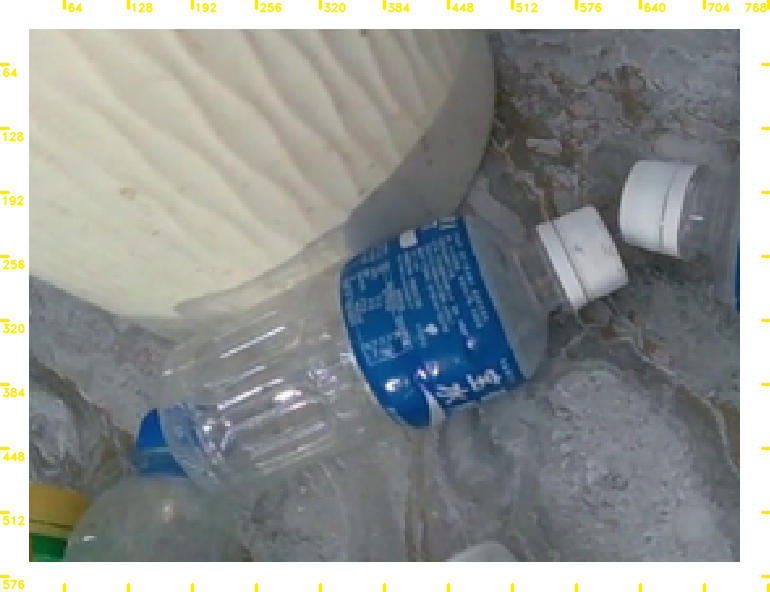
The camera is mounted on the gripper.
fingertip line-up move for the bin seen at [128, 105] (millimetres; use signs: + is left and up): (79, 4)
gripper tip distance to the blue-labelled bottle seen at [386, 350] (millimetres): 172
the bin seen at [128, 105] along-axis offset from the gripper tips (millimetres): 140
